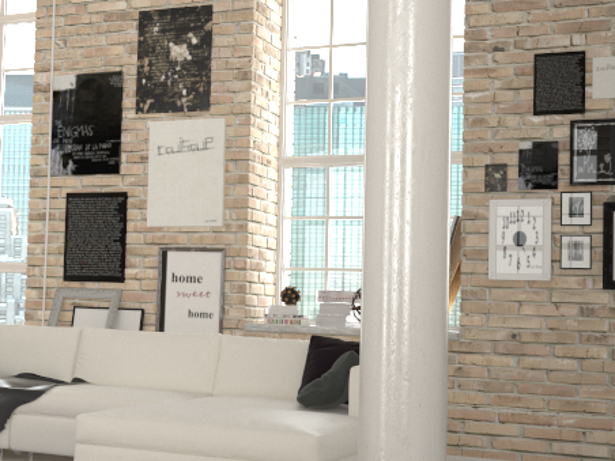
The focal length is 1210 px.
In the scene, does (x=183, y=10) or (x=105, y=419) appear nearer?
(x=105, y=419)

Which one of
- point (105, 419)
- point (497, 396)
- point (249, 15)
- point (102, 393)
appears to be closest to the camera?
point (105, 419)

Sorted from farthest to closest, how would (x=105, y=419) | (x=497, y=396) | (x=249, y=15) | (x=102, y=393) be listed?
(x=249, y=15)
(x=497, y=396)
(x=102, y=393)
(x=105, y=419)

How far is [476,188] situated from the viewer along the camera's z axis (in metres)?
8.32

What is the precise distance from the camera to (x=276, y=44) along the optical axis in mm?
9338

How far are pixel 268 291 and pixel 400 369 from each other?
568 cm

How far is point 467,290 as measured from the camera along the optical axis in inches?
326

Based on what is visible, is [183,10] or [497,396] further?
[183,10]

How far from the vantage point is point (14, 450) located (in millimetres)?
7377

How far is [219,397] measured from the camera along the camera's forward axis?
673 centimetres

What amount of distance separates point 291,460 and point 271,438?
0.12 meters

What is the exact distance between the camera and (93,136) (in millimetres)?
9108

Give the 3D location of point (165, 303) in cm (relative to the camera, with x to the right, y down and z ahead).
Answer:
(-101, 54, 886)

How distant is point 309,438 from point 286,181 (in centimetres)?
438

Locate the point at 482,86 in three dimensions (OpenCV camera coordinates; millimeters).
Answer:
(1090, -933, 8355)

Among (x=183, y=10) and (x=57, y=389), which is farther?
(x=183, y=10)

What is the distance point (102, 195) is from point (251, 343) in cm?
231

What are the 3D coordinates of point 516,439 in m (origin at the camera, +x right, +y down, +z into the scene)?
(1.26, 1.31, 8.14)

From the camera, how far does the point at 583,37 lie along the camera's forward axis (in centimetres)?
822

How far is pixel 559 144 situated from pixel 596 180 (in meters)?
0.31

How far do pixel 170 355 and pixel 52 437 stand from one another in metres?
0.98

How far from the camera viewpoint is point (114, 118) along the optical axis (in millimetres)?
9063

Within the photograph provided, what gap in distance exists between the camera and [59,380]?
7.55m
